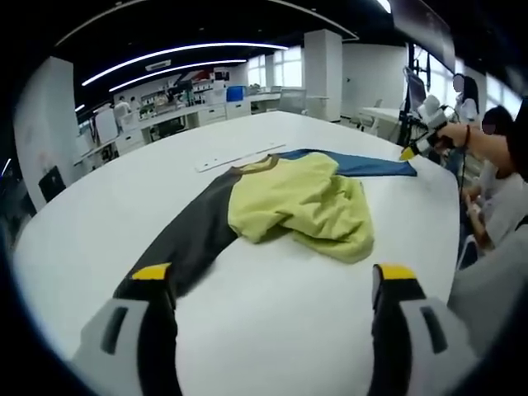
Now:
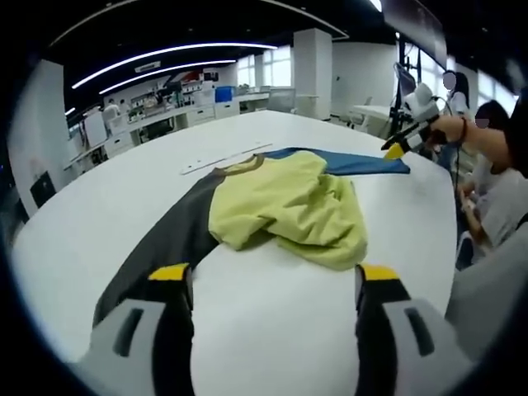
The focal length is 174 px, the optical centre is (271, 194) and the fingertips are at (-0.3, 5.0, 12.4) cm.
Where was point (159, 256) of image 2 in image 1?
[179, 250]
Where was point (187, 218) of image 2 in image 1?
[207, 213]
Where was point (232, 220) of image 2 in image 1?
[250, 216]
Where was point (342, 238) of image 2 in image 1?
[352, 234]
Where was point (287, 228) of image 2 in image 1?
[303, 223]
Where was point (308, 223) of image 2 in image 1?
[322, 219]
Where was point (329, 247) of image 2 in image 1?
[340, 241]
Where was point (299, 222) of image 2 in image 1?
[313, 218]
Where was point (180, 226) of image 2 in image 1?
[200, 221]
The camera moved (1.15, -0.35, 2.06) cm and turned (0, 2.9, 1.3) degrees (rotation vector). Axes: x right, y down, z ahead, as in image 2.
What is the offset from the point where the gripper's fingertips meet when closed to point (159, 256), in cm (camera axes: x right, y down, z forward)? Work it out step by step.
Same point in image 1: (179, 250)
Lens distortion: too large to triangulate
Depth by eye ≈ 20.0 cm
Right of the camera ≈ -16.0 cm
Down from the camera ≈ 8.9 cm
Offset = (right, down, depth) - fingertips = (-16.0, 8.9, 20.0) - (-0.3, 5.0, 12.4) = (-15.7, 3.9, 7.6) cm
Between the fingers? no
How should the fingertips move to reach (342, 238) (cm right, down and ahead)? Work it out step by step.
Same point in image 1: (352, 234)
Lens distortion: small
Without the rotation = (352, 234) rotated by (0, -2.9, -1.3) degrees = (342, 231)
Parallax in y = 231 - 238 = -7 px, too small to triangulate
Depth by eye ≈ 21.1 cm
Right of the camera ≈ 9.4 cm
Down from the camera ≈ 5.9 cm
Offset = (right, down, depth) - fingertips = (9.4, 5.9, 21.1) - (-0.3, 5.0, 12.4) = (9.7, 0.9, 8.7) cm
Between the fingers? no
